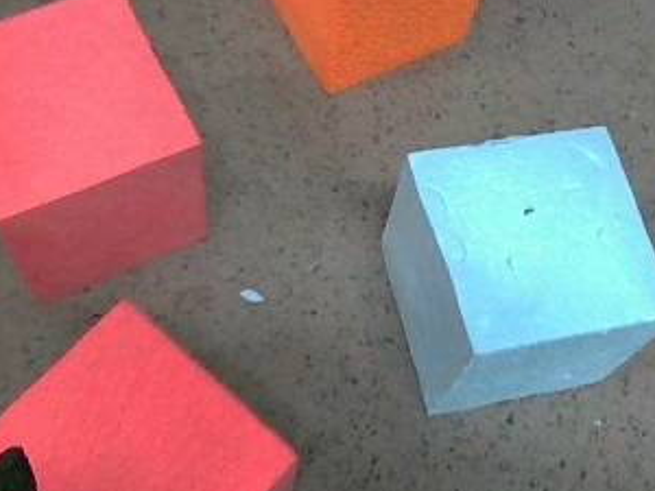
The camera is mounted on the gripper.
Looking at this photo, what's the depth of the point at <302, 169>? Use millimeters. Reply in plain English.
The camera is separated from the point at <302, 169> by 303 mm.
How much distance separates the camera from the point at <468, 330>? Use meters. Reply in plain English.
From the viewpoint of this photo, the point at <468, 330> is 0.218 m away.
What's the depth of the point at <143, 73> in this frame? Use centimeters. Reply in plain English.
The distance from the camera to the point at <143, 73> is 24.3 cm.
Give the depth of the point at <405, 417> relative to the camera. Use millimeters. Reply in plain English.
The estimated depth of the point at <405, 417> from the camera is 266 mm.
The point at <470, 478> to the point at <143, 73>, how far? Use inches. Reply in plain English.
The direct distance between the point at <470, 478> and the point at <143, 73> works out to 6.0 in.
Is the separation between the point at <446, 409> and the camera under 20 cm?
No.
